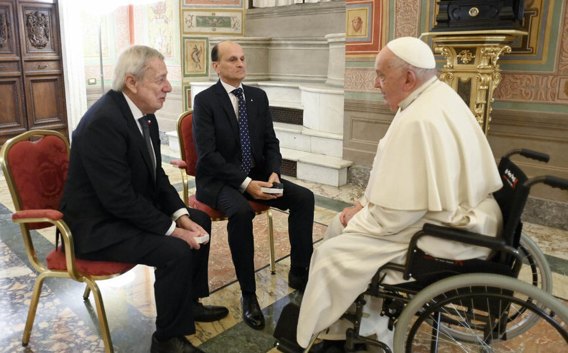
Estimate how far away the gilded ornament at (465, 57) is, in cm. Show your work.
Endpoints: (456, 56), (475, 56)
Actual size ≈ 13.1 cm
Size in the image = 475 - 456 = 19 px
Focal length ≈ 480 px
Depth = focal length * actual size / size in the image = 480 * 13.1 / 19 = 330.9 cm
